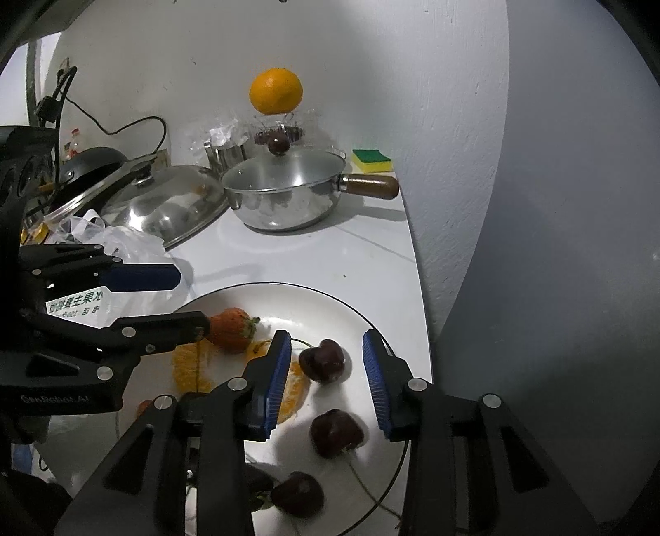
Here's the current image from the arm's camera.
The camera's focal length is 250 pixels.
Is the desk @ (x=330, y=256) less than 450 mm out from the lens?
yes

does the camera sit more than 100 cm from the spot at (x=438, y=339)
no

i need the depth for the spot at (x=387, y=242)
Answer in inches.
11.3 in

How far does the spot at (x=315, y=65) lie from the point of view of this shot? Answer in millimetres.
411 mm

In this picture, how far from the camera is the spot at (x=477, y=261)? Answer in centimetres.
39.7 cm

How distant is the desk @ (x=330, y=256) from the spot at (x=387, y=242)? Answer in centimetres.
7.1 cm

